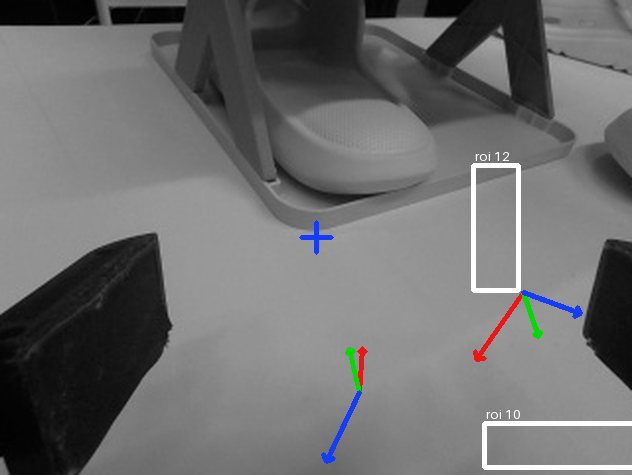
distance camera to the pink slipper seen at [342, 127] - 21.4 cm
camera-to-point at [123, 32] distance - 37.2 cm
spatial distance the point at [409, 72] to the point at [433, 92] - 4.1 cm
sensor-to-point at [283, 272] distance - 18.8 cm
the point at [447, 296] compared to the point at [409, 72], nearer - The point at [447, 296]
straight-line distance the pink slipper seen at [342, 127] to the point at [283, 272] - 8.0 cm
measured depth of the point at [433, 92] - 35.2 cm
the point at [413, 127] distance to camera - 22.8 cm
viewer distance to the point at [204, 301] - 17.1 cm
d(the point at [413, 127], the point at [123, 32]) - 28.5 cm
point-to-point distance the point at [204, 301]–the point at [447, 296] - 10.3 cm
